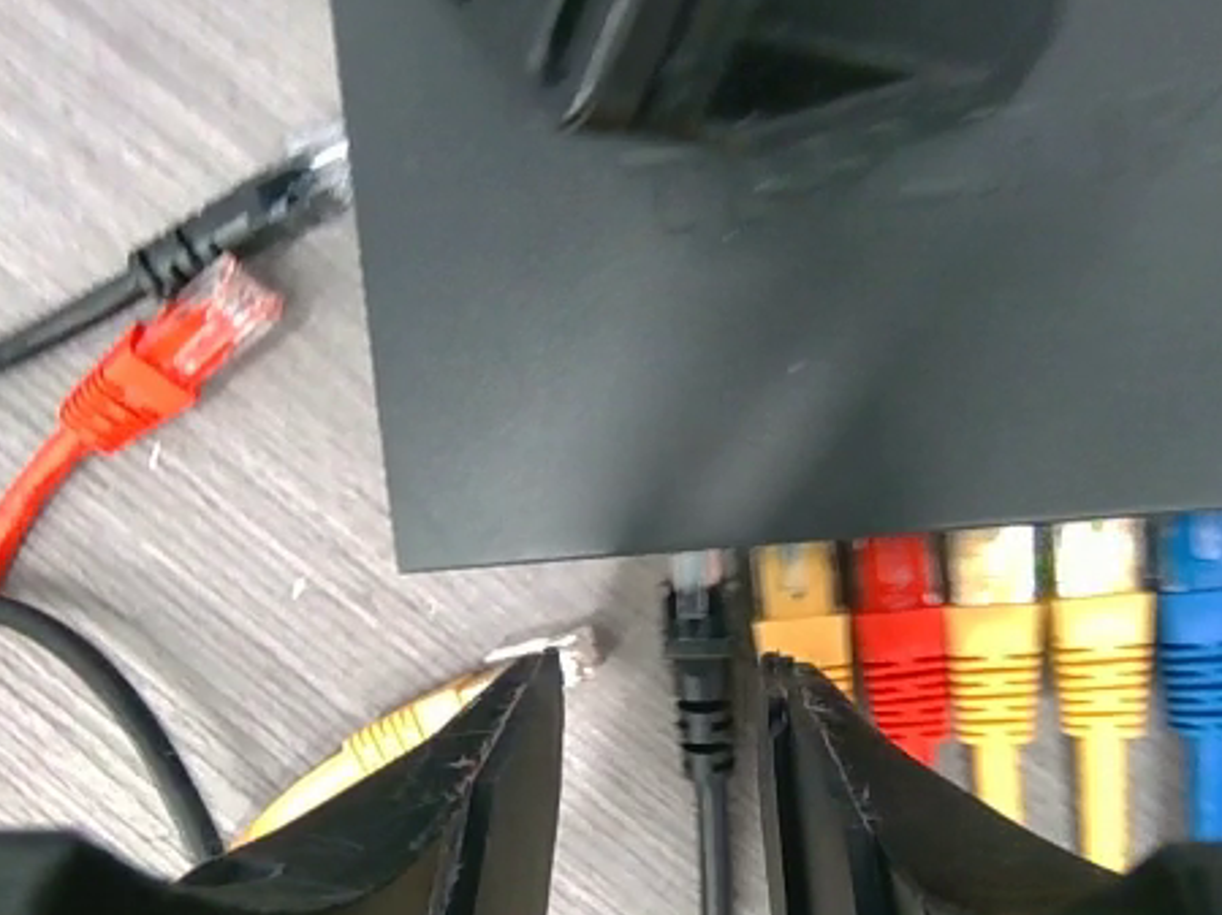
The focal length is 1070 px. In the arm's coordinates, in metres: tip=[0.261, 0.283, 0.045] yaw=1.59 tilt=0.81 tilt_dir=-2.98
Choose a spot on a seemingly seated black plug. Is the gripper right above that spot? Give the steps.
Seemingly seated black plug: pixel (701, 636)
Where the gripper would land: (681, 665)
Error right in the picture: about 0.003 m
Error up in the picture: about 0.005 m
Picture right, in the arm's axes = (cos(yaw), sin(yaw)) = (cos(1.59), sin(1.59)) = (-0.019, 1.000)
Picture up, in the arm's axes = (-sin(yaw), cos(yaw)) = (-1.000, -0.019)
Move = error right * picture right + error up * picture up = 0.003 * (-0.019, 1.000) + 0.005 * (-1.000, -0.019) = (-0.005, 0.003) m
New position = tip + move = (0.261, 0.283) + (-0.005, 0.003) = (0.256, 0.286) m
Length of the move = sqrt((-0.005)^2 + 0.003^2) = 0.006 m
Lined up (within 0.02 m)? 0.006 < 0.02, so yes
